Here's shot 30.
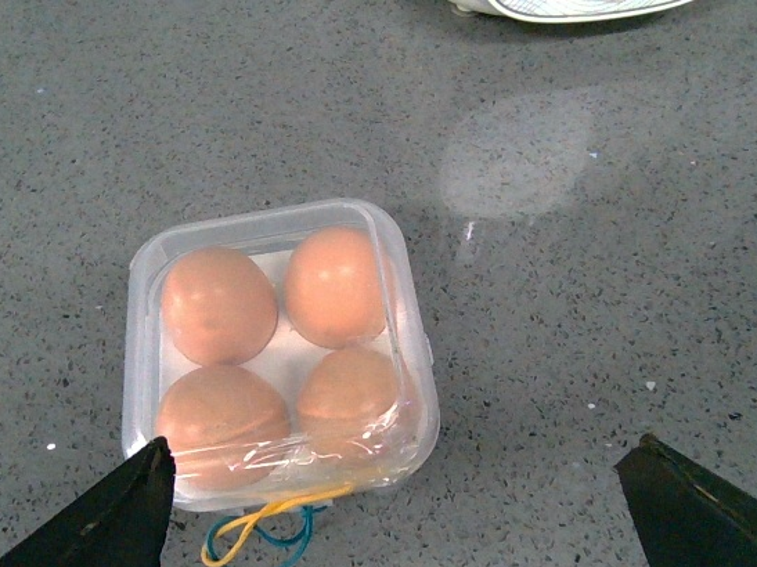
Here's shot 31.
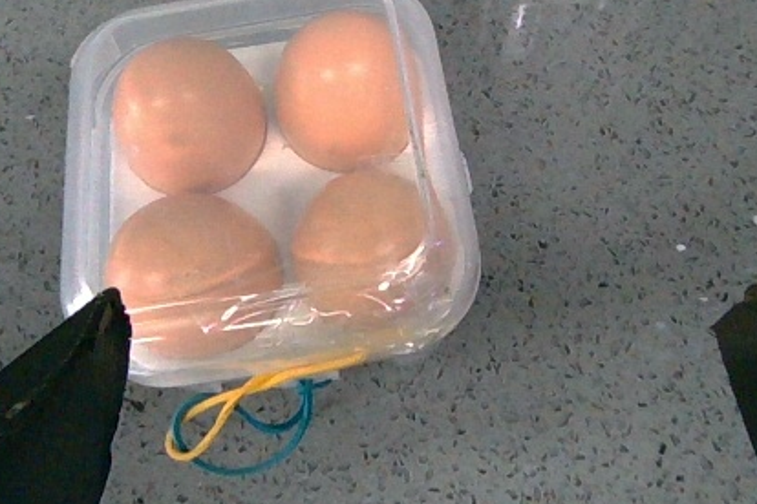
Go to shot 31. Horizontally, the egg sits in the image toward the left.
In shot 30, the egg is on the left.
